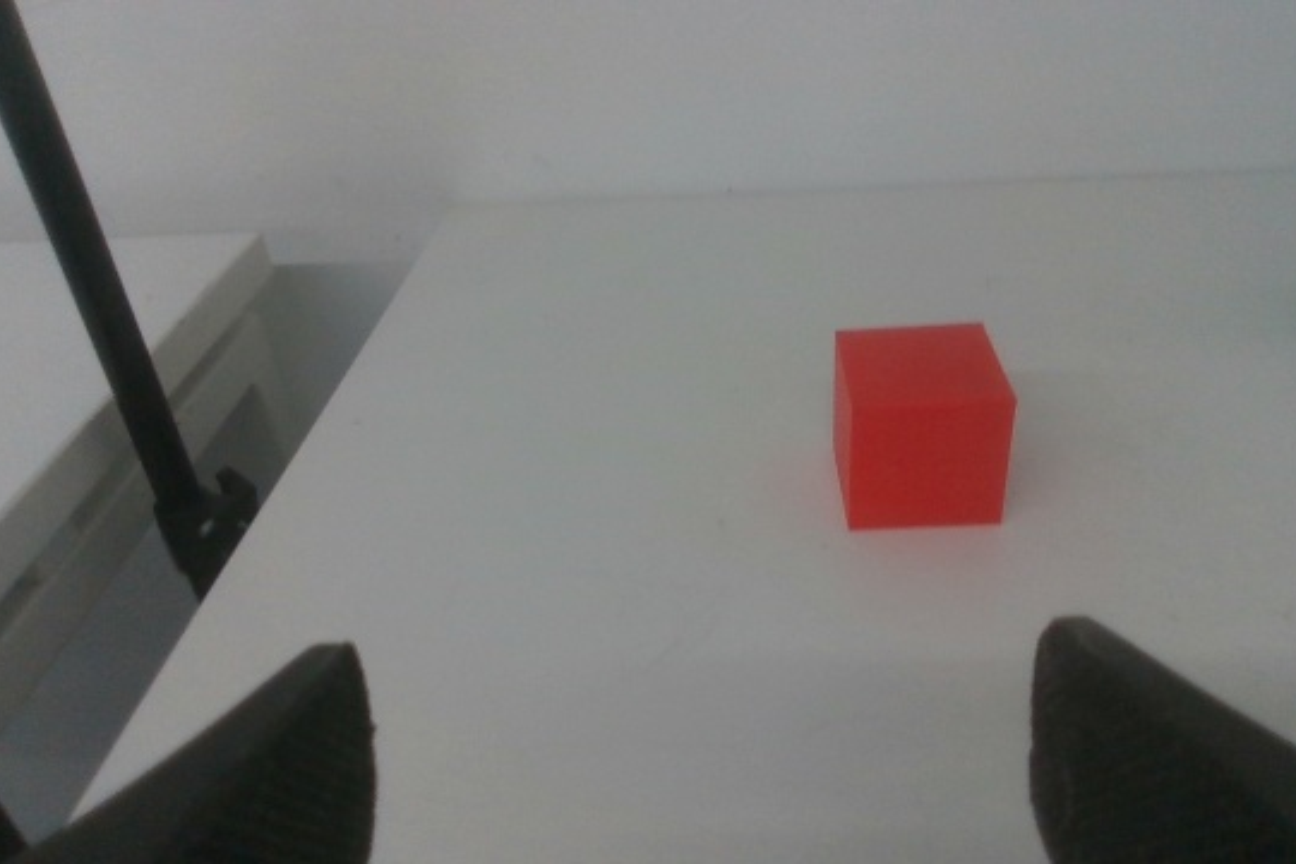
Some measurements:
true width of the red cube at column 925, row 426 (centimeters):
5.5
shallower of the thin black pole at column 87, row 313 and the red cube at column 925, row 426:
red cube
